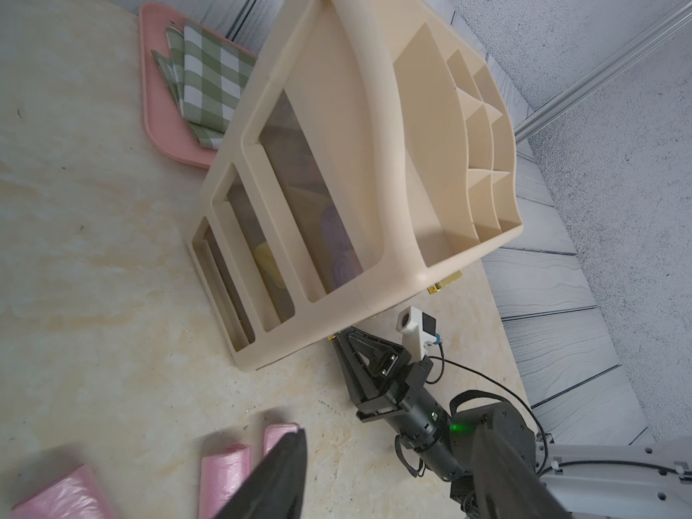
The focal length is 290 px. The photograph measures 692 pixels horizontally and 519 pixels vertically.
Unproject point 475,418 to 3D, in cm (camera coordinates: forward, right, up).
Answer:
(26.5, 12.8, -14.6)

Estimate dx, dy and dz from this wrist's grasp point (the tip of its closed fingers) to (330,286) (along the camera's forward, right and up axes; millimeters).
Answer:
(102, -21, 38)

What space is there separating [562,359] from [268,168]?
0.793 meters

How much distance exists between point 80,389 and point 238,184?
0.624 feet

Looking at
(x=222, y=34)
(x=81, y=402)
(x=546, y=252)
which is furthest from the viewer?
(x=546, y=252)

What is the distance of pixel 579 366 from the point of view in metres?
0.626

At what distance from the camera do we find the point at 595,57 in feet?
1.925

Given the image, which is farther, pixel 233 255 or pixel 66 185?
pixel 66 185

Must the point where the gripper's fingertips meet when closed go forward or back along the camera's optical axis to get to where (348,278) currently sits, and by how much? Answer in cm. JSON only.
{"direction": "forward", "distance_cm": 8.3}

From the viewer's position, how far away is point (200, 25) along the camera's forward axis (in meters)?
0.435

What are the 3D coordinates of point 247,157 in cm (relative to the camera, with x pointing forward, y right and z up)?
(21.1, -6.5, 6.4)

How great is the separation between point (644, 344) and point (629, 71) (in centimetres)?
55.8

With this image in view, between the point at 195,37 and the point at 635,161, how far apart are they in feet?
2.737

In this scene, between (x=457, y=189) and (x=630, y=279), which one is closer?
(x=457, y=189)

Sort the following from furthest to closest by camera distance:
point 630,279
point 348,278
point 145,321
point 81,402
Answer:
1. point 630,279
2. point 145,321
3. point 81,402
4. point 348,278

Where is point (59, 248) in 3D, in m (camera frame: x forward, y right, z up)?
(0.274, -0.234, 0.008)

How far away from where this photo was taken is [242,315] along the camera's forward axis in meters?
0.299

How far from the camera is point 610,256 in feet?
1.943

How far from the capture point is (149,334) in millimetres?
283

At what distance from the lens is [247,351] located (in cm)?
27.9

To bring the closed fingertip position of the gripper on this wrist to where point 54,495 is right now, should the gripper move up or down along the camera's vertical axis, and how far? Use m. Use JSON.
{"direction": "down", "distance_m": 0.083}

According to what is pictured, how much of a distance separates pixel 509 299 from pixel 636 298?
0.875ft

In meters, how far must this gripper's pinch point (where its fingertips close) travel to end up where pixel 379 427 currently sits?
0.332

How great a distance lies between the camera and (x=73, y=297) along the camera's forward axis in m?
0.266

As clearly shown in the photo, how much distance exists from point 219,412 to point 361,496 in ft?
0.632

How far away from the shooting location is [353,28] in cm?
12.5

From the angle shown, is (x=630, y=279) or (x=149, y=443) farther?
(x=630, y=279)
